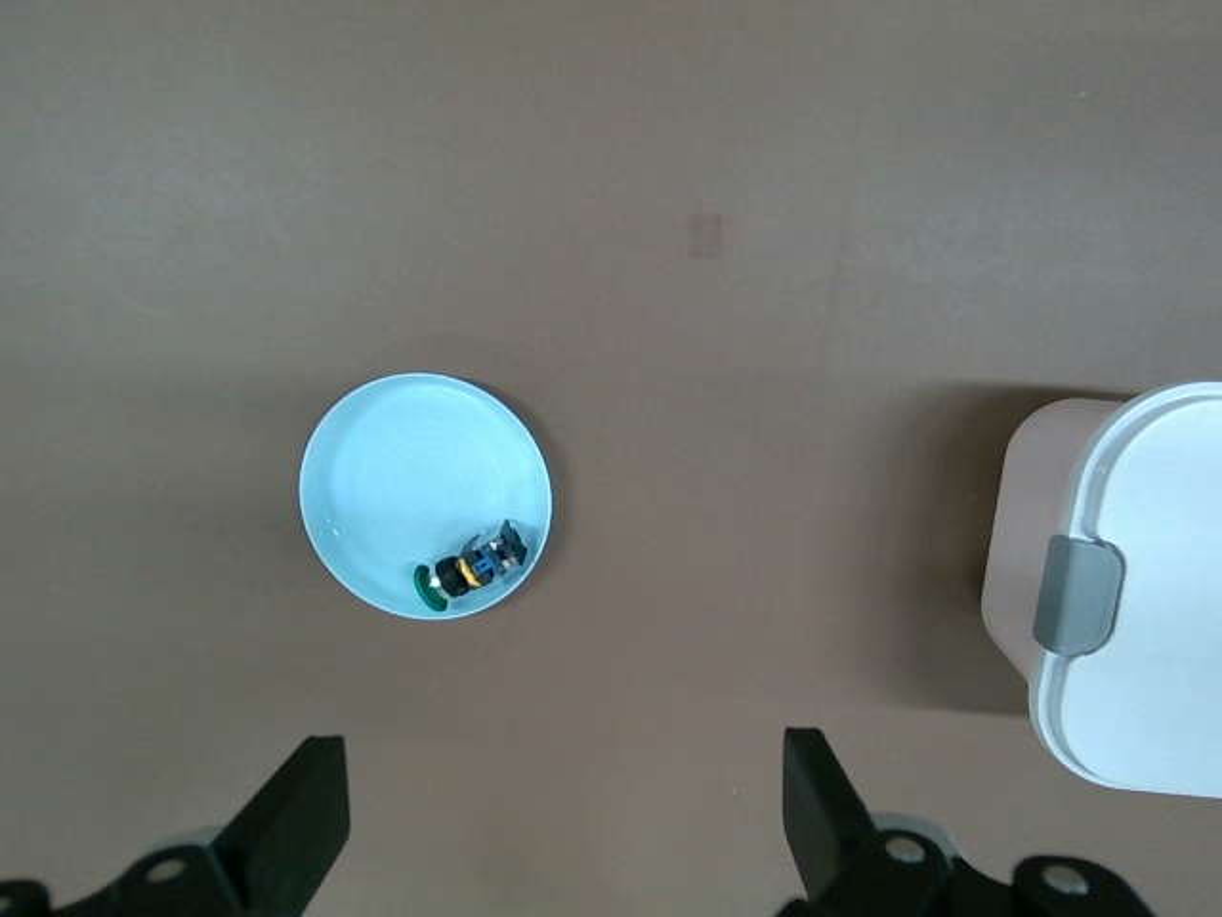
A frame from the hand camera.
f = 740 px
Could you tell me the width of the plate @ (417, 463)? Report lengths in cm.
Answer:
18.4 centimetres.
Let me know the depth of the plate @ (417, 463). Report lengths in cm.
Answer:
54.8 centimetres.
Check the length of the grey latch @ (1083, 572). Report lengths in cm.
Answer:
6.2 centimetres.
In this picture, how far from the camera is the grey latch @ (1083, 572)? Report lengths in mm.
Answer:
387 millimetres.
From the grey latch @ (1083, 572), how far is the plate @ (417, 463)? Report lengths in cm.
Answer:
42.9 centimetres.
